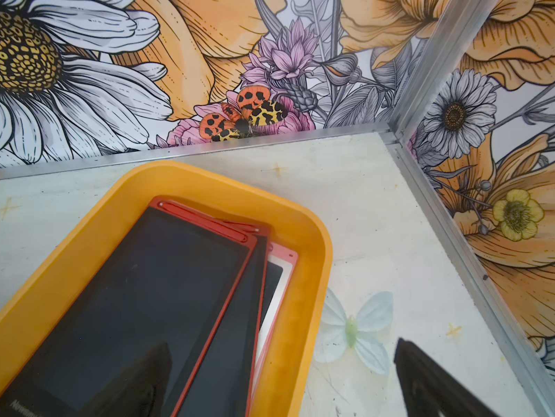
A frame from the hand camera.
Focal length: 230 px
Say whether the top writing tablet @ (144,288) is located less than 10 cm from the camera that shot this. Nope
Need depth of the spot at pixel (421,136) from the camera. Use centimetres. 44.7 cm
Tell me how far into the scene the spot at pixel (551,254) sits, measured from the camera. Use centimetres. 27.4 cm
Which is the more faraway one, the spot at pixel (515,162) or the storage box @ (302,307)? The spot at pixel (515,162)
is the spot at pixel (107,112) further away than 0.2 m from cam Yep
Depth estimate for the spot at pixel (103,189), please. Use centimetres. 34.8 cm
